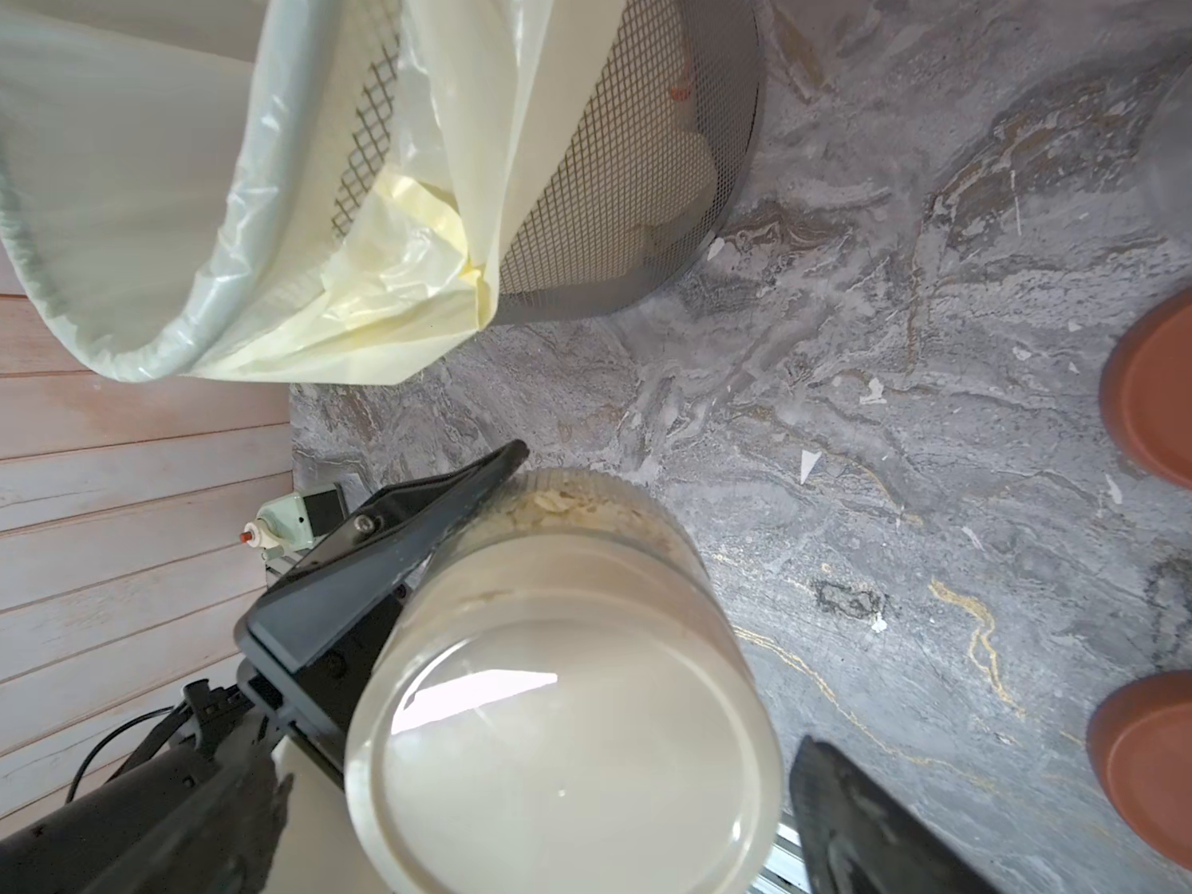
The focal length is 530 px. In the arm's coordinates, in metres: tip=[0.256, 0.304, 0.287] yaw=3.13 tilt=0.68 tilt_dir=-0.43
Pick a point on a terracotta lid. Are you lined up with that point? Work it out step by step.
Terracotta lid: at (1178, 759)
Where the gripper would land if it went straight down: (547, 777)
Offset right in the picture ≈ 0.151 m
Offset up in the picture ≈ -0.091 m (as if seen from straight overhead; perspective puts the point's pixel above the landing spot)
Picture right, in the arm's axes = (cos(yaw), sin(yaw)) = (cos(3.13), sin(3.13)) = (-1.000, 0.012)
Picture up, in the arm's axes = (-sin(yaw), cos(yaw)) = (-0.012, -1.000)
Move = offset right × picture right + offset up × picture up = 0.151 × (-1.000, 0.012) + (-0.091) × (-0.012, -1.000) = (-0.150, 0.093) m
New position = tip + move = (0.256, 0.304) + (-0.150, 0.093) = (0.106, 0.397) m
Length of the move = √((-0.150)² + 0.093²) = 0.176 m
Lined up (within 0.02 m)? 0.176 ≥ 0.02, so no
